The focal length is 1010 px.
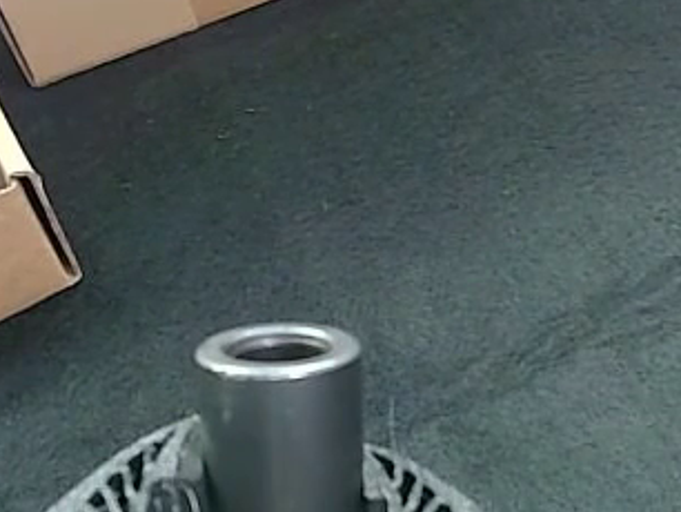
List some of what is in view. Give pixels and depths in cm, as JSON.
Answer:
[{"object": "dark sleeve", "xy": [283, 497], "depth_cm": 11.8}]

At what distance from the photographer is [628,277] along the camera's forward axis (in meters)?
0.26

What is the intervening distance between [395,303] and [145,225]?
86mm

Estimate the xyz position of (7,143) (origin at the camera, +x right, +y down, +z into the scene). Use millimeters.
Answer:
(-87, -29, 262)

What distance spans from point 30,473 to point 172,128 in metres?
0.13

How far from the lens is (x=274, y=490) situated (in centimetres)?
11.7

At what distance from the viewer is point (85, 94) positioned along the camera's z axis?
360 mm

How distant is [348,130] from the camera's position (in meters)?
0.32

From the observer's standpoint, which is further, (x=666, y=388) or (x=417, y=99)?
(x=417, y=99)

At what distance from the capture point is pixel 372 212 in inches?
11.60

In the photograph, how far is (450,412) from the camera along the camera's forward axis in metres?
0.24

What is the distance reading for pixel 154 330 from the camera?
27.7cm

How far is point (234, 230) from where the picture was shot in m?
0.30

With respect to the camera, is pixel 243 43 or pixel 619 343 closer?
pixel 619 343

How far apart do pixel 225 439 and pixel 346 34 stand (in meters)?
0.26

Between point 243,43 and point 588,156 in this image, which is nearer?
point 588,156

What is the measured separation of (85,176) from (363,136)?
9.1cm

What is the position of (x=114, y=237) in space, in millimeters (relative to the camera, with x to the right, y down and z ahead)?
(-69, -6, 305)
